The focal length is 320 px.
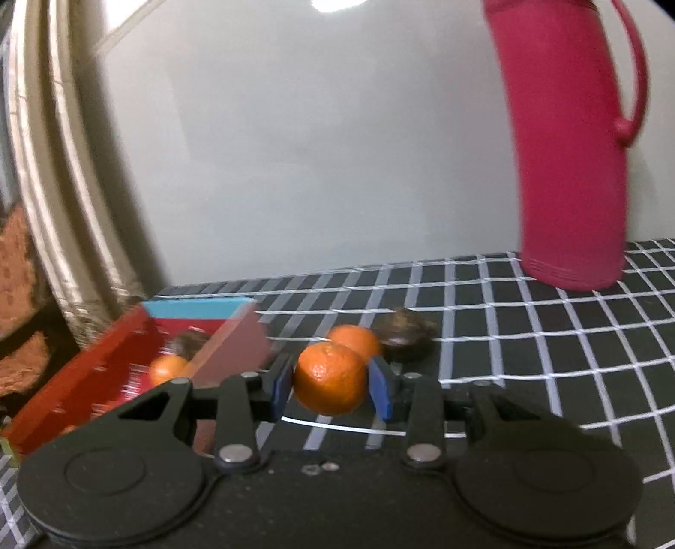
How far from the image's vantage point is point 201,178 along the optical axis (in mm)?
466

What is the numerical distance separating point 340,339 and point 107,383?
9.93 inches

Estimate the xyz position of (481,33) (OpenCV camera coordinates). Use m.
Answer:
(0.170, -0.284, 0.263)

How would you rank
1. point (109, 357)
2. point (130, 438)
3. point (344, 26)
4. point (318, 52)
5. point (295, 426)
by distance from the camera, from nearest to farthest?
point (130, 438) → point (295, 426) → point (109, 357) → point (344, 26) → point (318, 52)

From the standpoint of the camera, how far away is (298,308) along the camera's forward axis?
1.146ft

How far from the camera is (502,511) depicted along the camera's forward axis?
36mm

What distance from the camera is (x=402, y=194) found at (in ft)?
1.262

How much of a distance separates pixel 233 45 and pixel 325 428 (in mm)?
482

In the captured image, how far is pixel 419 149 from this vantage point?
355mm

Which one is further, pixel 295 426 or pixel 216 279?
pixel 216 279

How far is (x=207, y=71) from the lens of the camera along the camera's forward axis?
1.250 ft

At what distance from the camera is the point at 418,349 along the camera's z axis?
8.94 inches

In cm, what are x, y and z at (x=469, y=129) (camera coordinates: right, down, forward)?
(15.6, -17.2, 32.4)

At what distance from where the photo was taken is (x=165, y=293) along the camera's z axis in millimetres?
506

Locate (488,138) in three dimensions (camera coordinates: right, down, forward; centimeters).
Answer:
(17.8, -16.1, 32.0)

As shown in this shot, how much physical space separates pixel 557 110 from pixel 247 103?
38.3cm

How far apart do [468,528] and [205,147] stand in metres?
0.520

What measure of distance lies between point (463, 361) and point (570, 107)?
8.96 inches

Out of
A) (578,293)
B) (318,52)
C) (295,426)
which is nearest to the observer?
(295,426)

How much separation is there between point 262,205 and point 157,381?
0.301 m

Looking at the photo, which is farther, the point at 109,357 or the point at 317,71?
the point at 317,71

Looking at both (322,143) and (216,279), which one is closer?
(322,143)

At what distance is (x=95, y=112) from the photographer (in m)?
0.466
